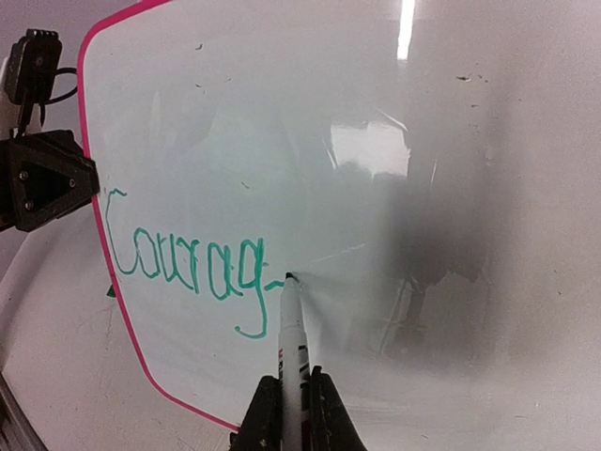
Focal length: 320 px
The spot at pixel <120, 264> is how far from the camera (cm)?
19.2 centimeters
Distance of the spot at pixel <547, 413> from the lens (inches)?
4.3 inches
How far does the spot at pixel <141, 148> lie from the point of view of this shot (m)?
0.150 meters
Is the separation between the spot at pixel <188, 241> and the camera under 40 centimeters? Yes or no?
yes
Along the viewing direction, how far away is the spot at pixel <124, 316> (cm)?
21.4 centimeters
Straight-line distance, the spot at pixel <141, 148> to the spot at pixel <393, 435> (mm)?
208 millimeters
